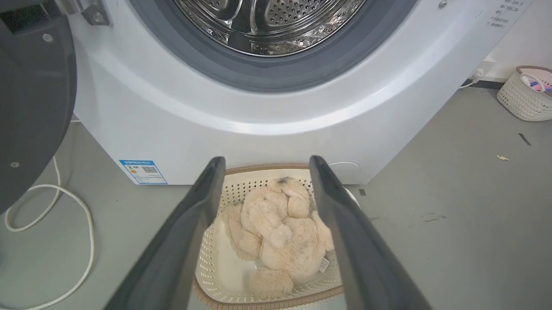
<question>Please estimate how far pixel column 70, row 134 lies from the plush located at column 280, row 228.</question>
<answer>69.4 cm</answer>
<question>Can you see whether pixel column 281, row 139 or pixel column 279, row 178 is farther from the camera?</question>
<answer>I'd go with pixel column 279, row 178.</answer>
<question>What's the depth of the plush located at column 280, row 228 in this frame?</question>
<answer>38.0 cm from the camera.</answer>
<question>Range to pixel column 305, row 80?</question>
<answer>31.7 cm or so.</answer>
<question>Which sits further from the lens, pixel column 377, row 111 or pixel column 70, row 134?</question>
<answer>Pixel column 70, row 134 lies farther out.</answer>
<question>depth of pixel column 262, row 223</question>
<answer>It's roughly 40.3 cm from the lens.</answer>
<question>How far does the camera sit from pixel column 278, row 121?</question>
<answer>38.1 cm or so.</answer>
